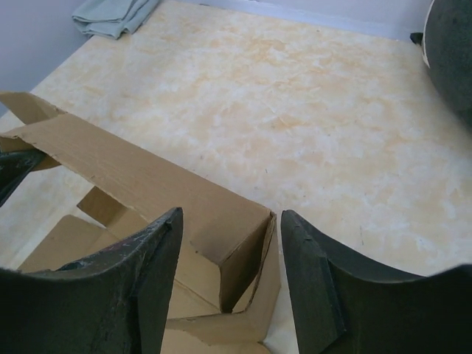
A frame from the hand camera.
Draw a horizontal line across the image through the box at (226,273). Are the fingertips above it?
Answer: yes
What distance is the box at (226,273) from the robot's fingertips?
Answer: 3.8 cm
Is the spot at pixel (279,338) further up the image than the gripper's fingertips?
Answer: no
